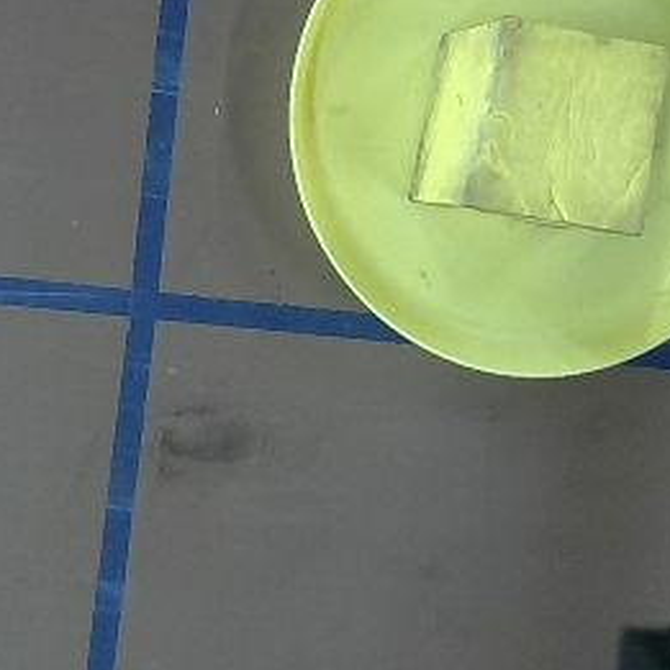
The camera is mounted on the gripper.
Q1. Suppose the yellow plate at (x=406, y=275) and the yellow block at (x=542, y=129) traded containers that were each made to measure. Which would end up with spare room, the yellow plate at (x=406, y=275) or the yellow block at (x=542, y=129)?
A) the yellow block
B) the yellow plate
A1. A

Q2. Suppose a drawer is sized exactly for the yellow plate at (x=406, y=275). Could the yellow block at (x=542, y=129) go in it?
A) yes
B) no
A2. A

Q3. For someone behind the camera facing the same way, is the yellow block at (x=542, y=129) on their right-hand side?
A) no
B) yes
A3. B

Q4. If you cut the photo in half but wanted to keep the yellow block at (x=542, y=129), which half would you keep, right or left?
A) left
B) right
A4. B

